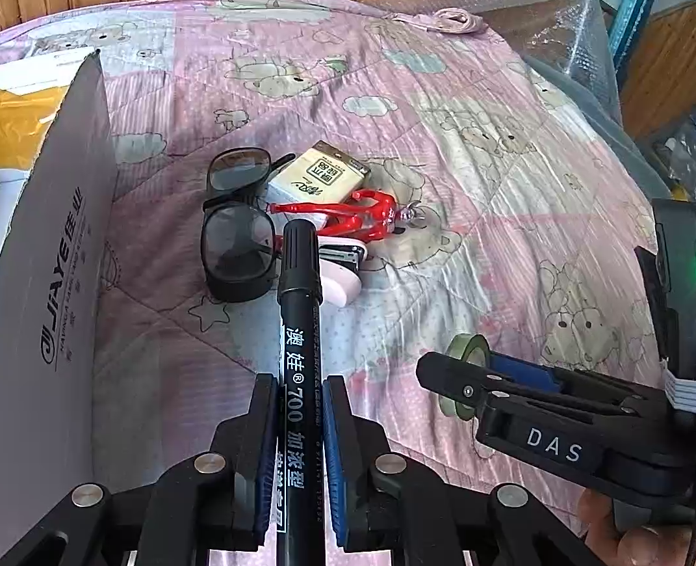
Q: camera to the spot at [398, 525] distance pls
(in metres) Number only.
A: 0.067
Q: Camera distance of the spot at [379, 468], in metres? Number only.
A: 0.080
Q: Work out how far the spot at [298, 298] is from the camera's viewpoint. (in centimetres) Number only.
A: 13.4
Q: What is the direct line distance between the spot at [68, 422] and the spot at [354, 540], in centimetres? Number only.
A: 16.3
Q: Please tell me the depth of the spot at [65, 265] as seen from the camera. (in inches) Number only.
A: 6.6
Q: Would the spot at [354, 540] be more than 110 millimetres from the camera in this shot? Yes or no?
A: no
